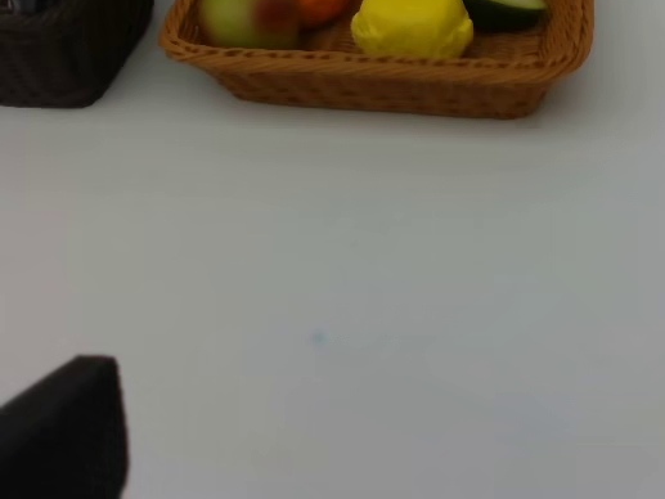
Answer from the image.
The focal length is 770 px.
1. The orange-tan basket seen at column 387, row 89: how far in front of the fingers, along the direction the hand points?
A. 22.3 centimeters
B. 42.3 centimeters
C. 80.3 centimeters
B
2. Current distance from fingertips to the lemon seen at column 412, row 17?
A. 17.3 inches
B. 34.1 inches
A
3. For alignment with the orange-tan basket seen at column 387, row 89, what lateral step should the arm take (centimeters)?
1.9 centimeters left
